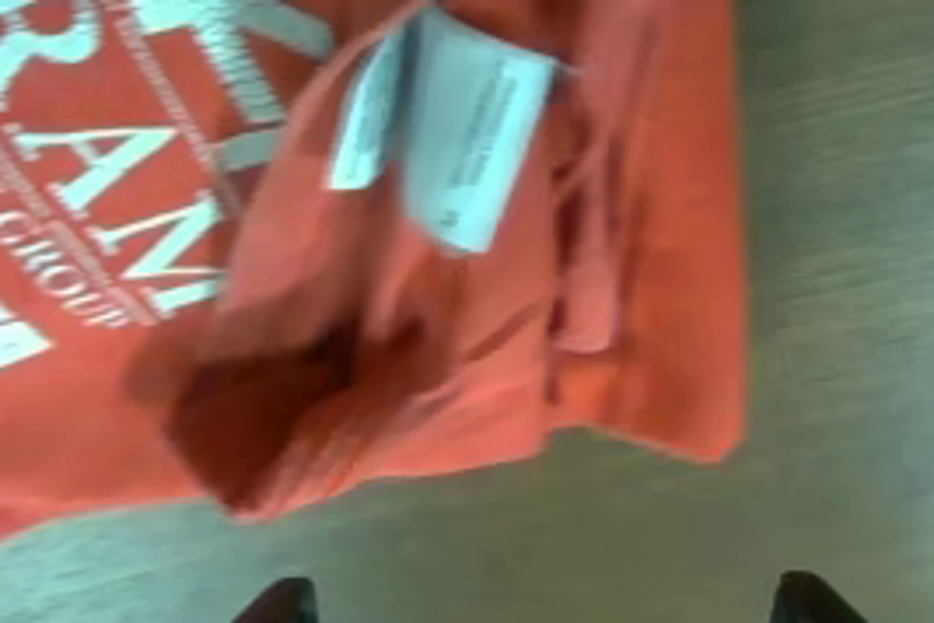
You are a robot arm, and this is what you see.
(1) What's your best estimate of how long the white tag at pixel <477, 78> is (inches)? Return JSON.
Solution: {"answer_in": 1.3}
(2) How far should the jaws open to grab the white tag at pixel <477, 78> (inches)? Return JSON.
Solution: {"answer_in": 0.7}
